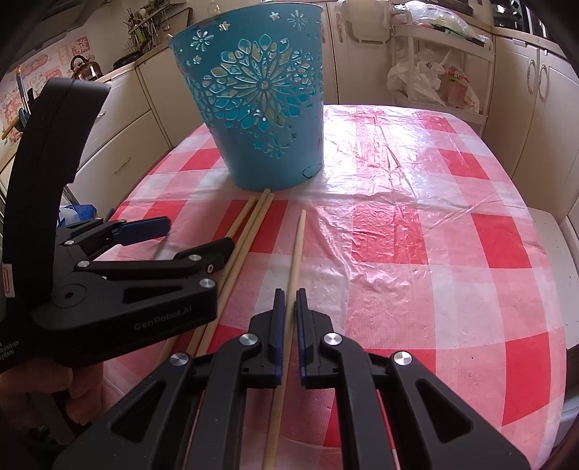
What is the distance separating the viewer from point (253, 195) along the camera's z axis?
0.20m

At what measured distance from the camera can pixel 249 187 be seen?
0.20m

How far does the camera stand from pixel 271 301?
13.3 cm

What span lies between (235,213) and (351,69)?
0.93m

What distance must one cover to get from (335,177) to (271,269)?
10.9 cm

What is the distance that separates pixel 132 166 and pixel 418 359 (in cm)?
143.8

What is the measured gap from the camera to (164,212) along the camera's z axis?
211 millimetres

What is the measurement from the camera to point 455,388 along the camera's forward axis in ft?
0.25

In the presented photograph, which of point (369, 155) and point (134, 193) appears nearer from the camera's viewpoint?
point (369, 155)

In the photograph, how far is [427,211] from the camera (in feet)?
0.51

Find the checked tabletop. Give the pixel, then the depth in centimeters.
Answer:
[416, 231], 14.7 centimeters

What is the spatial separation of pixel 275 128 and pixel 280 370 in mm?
154

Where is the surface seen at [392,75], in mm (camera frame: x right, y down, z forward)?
(347, -574, 546)

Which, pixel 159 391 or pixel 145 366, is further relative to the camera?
pixel 145 366

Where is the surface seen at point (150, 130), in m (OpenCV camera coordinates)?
(-0.882, -0.702, 1.063)

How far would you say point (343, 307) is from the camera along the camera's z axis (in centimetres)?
12.3

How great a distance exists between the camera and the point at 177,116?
3.499 feet

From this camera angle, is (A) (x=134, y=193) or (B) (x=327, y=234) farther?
(A) (x=134, y=193)
